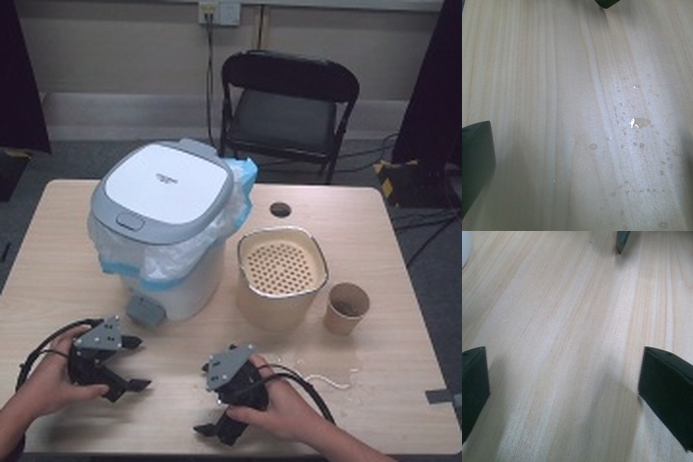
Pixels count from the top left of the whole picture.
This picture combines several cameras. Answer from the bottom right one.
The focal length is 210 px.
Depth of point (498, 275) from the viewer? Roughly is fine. I'd estimate 0.14 metres.
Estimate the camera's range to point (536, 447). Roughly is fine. 0.09 metres, roughly.
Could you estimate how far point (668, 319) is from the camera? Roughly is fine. Somewhere near 0.15 metres.
